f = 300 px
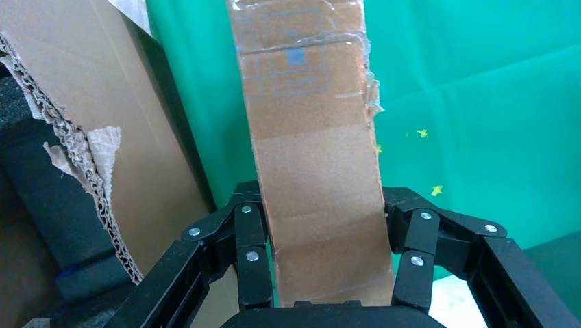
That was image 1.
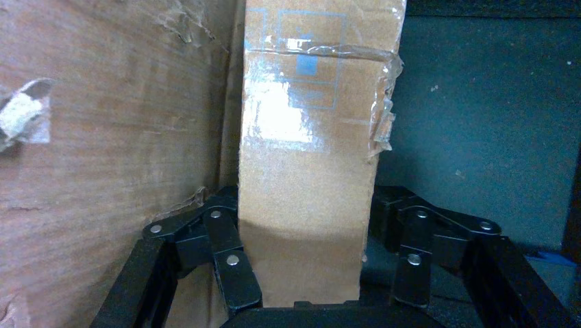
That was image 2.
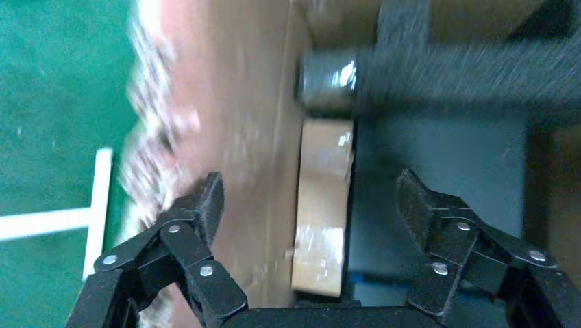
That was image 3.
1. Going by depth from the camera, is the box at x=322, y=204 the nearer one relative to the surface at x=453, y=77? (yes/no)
No.
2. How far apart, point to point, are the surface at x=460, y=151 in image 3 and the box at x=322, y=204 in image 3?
Looks like 15.1 centimeters.
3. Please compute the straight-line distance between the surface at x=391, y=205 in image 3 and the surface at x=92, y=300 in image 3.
Straight line: 28.8 centimeters.
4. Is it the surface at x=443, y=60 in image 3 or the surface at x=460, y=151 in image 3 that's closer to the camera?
That would be the surface at x=443, y=60 in image 3.
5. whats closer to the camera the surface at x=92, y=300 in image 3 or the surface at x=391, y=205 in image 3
It looks like the surface at x=92, y=300 in image 3 is nearer.
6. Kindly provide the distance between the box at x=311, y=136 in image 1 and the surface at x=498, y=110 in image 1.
That's roughly 36.9 centimeters.
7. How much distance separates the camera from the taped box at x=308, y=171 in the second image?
Around 11.9 centimeters.
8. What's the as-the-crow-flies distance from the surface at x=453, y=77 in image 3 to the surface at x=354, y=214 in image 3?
Roughly 16.6 centimeters.
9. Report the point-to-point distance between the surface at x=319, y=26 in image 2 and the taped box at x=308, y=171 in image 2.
roughly 5.5 centimeters
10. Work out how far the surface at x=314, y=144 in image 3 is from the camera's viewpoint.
29.7 centimeters from the camera.
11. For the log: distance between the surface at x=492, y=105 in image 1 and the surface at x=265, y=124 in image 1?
Estimated: 37.5 centimeters.
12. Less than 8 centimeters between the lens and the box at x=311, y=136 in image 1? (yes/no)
No.
